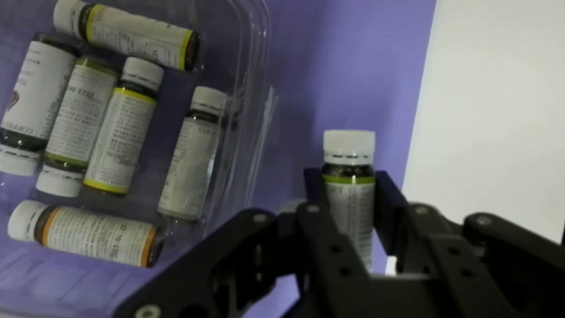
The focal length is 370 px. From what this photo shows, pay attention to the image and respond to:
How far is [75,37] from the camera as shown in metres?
0.209

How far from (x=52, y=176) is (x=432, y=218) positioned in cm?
19.2

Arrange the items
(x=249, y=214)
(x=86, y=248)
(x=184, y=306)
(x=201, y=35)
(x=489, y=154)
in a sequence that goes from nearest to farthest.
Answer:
(x=184, y=306), (x=249, y=214), (x=86, y=248), (x=201, y=35), (x=489, y=154)

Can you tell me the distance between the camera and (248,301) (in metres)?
0.115

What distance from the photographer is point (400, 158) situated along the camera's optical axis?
0.245 metres

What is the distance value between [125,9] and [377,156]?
18.3cm

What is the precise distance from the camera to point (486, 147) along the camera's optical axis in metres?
0.253

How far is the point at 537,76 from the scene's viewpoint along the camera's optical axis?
0.260 m

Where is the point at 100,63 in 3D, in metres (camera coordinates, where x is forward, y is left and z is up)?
(0.209, 0.103, 0.054)

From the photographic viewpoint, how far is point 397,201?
13.8cm

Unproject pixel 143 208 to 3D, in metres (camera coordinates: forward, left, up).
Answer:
(0.221, 0.083, -0.030)

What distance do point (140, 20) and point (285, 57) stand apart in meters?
0.088

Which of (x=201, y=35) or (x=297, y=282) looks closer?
(x=297, y=282)

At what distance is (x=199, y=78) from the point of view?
0.749ft

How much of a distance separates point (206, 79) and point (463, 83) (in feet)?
0.567

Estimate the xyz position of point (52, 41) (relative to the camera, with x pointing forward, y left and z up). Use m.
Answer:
(0.205, 0.129, 0.066)

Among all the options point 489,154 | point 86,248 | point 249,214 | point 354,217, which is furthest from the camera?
point 489,154

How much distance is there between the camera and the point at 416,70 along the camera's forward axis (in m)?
0.249

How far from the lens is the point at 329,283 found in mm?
85

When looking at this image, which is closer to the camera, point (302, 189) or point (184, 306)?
point (184, 306)

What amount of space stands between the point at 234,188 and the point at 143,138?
2.39 inches

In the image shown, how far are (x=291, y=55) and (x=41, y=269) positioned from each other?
0.650ft
